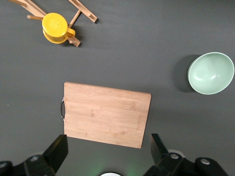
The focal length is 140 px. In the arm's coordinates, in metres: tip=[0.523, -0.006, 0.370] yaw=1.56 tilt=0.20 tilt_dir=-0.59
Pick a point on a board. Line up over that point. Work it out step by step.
Board: pixel (106, 113)
Where the gripper would land: (126, 80)
Error right in the picture: about -0.080 m
Error up in the picture: about -0.129 m
Picture right, in the arm's axes = (cos(yaw), sin(yaw)) = (cos(1.56), sin(1.56)) = (0.011, 1.000)
Picture up, in the arm's axes = (-sin(yaw), cos(yaw)) = (-1.000, 0.011)
Move = error right * picture right + error up * picture up = -0.080 * (0.011, 1.000) + (-0.129) * (-1.000, 0.011) = (0.128, -0.081) m
Target = tip + move = (0.523, -0.006) + (0.128, -0.081) = (0.651, -0.087) m
Distance to move = sqrt(0.128^2 + (-0.081)^2) = 0.151 m
Lined up before the move (within 0.02 m)? 0.151 >= 0.02, so no
